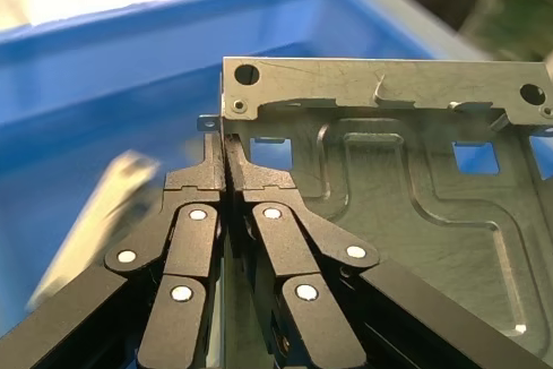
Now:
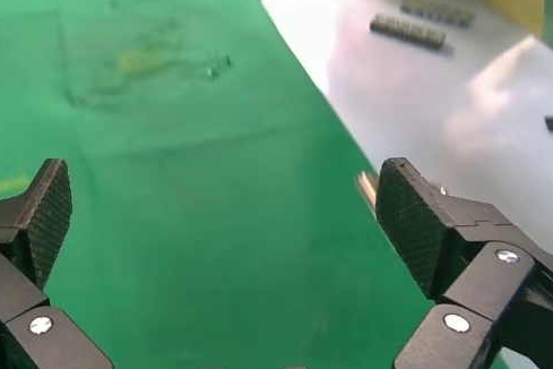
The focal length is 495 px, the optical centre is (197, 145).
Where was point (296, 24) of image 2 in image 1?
out of view
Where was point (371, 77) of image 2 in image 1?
hidden
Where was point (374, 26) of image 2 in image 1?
hidden
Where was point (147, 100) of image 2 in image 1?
out of view
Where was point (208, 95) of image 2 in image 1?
out of view
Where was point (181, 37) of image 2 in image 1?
out of view
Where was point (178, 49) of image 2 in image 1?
out of view
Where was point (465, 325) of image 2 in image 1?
on the gripper
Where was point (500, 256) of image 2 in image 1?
on the gripper
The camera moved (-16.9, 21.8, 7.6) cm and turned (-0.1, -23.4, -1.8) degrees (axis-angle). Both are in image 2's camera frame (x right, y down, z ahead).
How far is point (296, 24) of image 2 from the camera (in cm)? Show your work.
Same point in image 1: out of view, so can't triangulate
Depth ≈ 79.3 cm
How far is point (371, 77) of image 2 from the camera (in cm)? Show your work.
Same point in image 1: hidden, so can't triangulate
Depth ≈ 70.4 cm
